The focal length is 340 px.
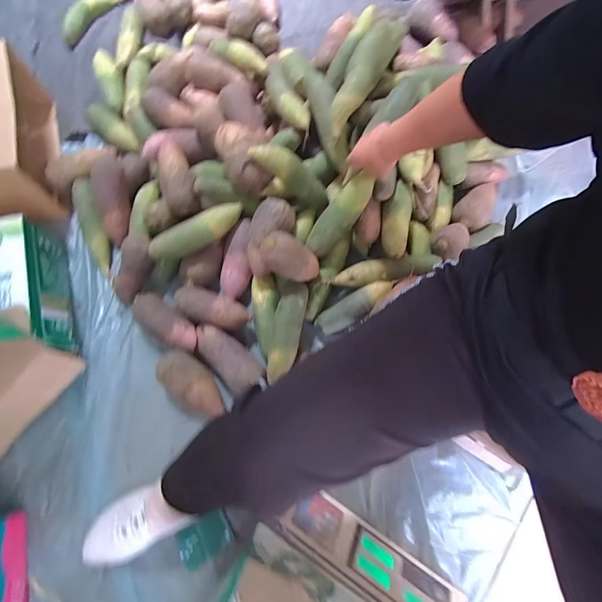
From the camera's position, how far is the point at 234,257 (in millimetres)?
709

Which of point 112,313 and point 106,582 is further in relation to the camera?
point 112,313

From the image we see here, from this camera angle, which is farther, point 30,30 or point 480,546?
point 30,30

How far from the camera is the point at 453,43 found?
36.49 inches

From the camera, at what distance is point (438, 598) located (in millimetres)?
560

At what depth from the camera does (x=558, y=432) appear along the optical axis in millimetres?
311

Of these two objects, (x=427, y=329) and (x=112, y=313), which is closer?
(x=427, y=329)

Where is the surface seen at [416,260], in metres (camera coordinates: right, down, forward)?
(0.229, -0.080, 0.685)

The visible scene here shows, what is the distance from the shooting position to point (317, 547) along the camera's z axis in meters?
0.54

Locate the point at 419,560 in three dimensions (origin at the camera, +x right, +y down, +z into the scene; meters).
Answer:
(0.204, 0.445, 0.592)

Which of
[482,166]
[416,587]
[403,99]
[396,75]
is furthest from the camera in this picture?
[482,166]

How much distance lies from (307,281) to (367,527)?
1.502ft

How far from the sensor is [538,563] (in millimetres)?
557

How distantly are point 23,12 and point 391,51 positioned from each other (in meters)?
1.12

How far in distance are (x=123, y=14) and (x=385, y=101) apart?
80.7 cm

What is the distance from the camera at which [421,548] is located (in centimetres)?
60.0

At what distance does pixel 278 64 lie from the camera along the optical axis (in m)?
0.77

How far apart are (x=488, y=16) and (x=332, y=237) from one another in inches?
31.89

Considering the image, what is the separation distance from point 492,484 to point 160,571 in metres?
0.61

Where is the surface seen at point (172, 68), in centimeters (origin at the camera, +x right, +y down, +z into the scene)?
(-29.4, -53.5, 79.3)

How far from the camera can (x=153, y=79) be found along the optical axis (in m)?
0.81

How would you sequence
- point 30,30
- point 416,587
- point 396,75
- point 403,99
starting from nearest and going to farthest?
1. point 416,587
2. point 403,99
3. point 396,75
4. point 30,30

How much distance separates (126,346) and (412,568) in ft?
2.23
